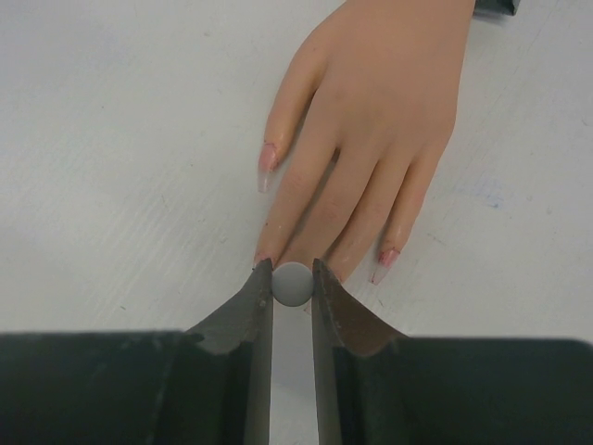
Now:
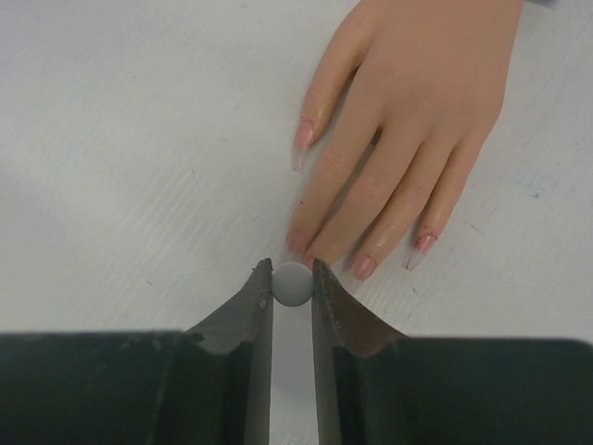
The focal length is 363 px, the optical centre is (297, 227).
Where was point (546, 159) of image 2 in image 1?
[503, 170]
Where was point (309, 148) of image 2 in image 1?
[273, 171]
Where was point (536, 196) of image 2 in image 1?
[495, 206]
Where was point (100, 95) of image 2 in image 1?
[70, 126]
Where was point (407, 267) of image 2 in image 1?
[372, 281]
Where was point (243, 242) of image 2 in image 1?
[213, 264]
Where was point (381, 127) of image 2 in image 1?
[338, 148]
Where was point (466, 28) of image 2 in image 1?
[414, 51]
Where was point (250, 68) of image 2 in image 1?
[215, 94]
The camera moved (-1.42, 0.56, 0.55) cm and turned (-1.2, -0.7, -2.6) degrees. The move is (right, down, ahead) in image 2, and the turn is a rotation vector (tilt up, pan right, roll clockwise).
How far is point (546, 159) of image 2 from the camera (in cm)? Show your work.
In image 1: (503, 170)
Lens distortion: small
With the camera's turn undone = (503, 170) rotated by (1.2, 0.7, 2.6) degrees = (512, 171)
Disparity in x = 512 - 546 = -34 px
Pixels from centre = 512 - 297 = 215 px
Depth = (focal length · move right - pixels from centre · move ahead) / disparity = (363 · (-1.42) - 215 · 0.55) / (-34) = (-515.46 - 118.25) / (-34) = -633.71 / (-34) = 18.6 cm
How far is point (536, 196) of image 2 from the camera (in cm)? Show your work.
In image 1: (495, 206)
Lens distortion: small
With the camera's turn undone = (495, 206) rotated by (1.2, 0.7, 2.6) degrees = (502, 207)
Disparity in x = 502 - 536 = -34 px
Pixels from centre = 502 - 297 = 205 px
Depth = (focal length · move right - pixels from centre · move ahead) / disparity = (363 · (-1.42) - 205 · 0.55) / (-34) = (-515.46 - 112.75) / (-34) = -628.21 / (-34) = 18.5 cm
